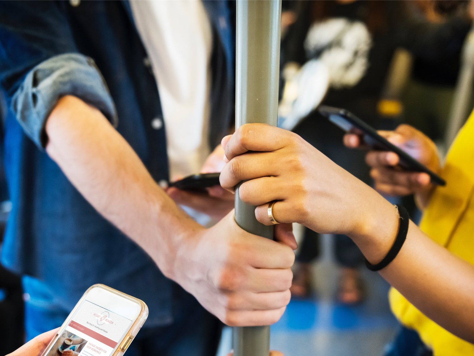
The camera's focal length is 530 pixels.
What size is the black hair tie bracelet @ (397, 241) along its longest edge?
Estimated 6.1 cm.
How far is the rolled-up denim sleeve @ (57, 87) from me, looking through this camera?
Around 56.2 cm.
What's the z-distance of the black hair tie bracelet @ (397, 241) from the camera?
49.0 cm.
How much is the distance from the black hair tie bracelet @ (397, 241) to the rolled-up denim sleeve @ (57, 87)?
Close to 38.0 cm.
